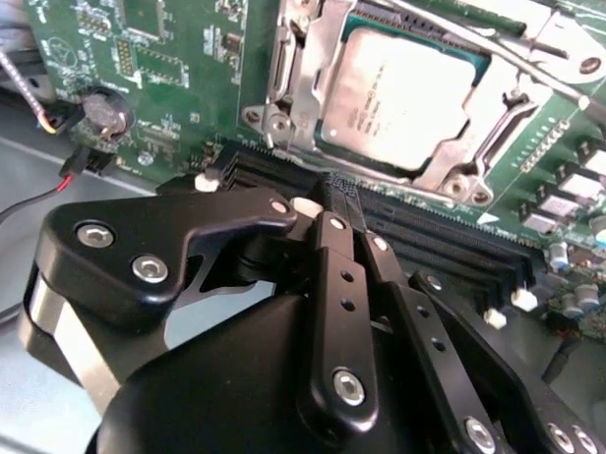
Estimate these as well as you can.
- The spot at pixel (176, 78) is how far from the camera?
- 15.1 centimetres
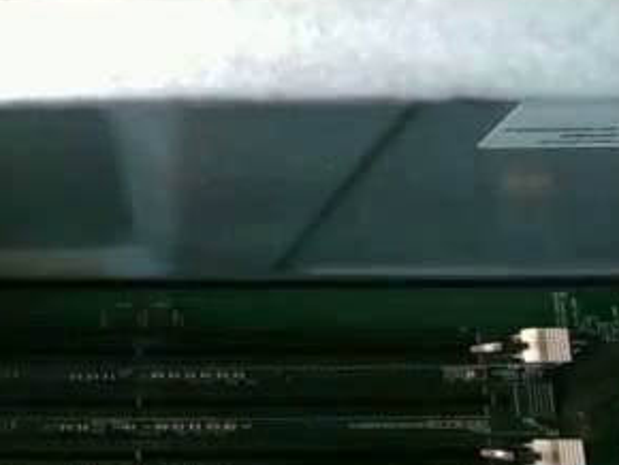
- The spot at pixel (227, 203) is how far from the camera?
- 11.7 centimetres
